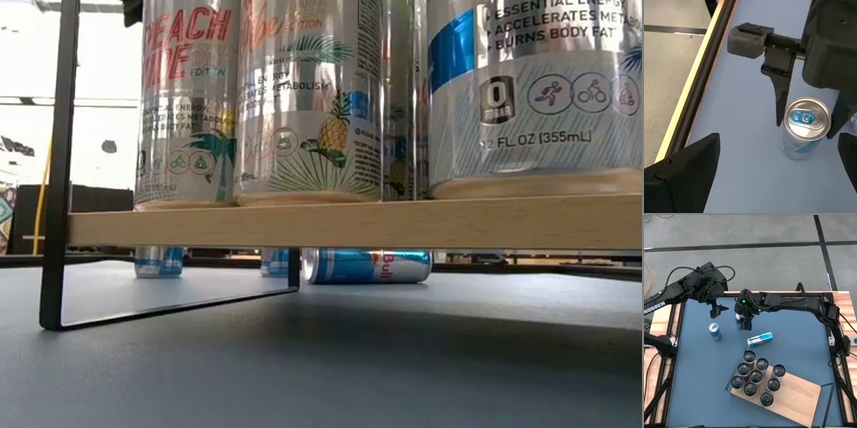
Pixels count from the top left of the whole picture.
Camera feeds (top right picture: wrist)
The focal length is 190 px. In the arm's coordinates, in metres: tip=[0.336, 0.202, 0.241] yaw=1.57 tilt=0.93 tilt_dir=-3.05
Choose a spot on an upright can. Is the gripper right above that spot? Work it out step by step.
Upright can: pixel (808, 127)
Going straight down, the gripper lands at: (786, 198)
Error right in the image ≈ 0.030 m
Error up in the image ≈ 0.054 m
Image right, in the arm's axes = (cos(yaw), sin(yaw)) = (cos(1.57), sin(1.57)) = (0.001, 1.000)
Image up, in the arm's axes = (-sin(yaw), cos(yaw)) = (-1.000, 0.001)
Move = error right × image right + error up × image up = 0.030 × (0.001, 1.000) + 0.054 × (-1.000, 0.001) = (-0.054, 0.030) m
New position = tip + move = (0.336, 0.202) + (-0.054, 0.030) = (0.282, 0.232) m
Length of the move = √((-0.054)² + 0.030²) = 0.062 m
Lined up (within 0.02 m)? 0.062 ≥ 0.02, so no
